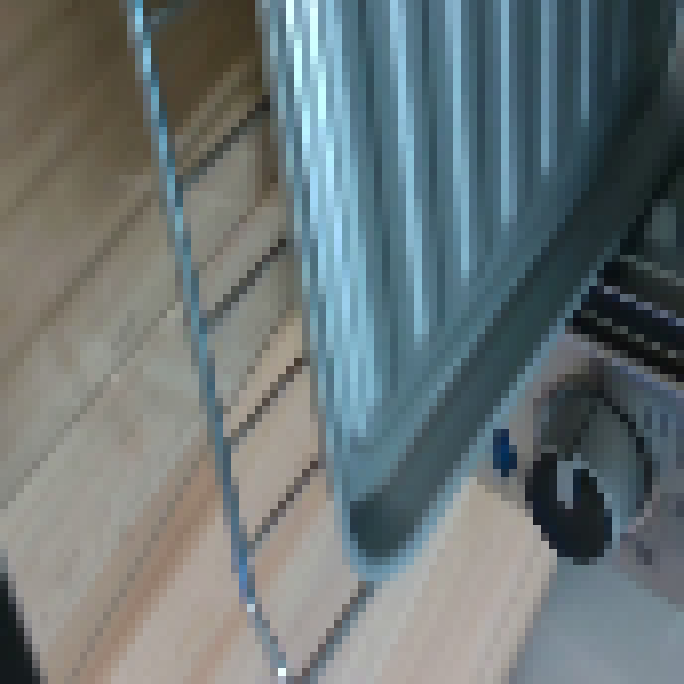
distance from camera to the point at (377, 83)? Answer in mm. Just the number. 215
I need to know if the point at (513, 600) is closer than 1000 mm to the camera. Answer yes or no. yes
Looking at this photo, what's the depth of the point at (99, 115)? Answer in mm. Just the number. 277
How far off is the point at (306, 163) from the point at (544, 338)? Answer in mm. Just the number. 111
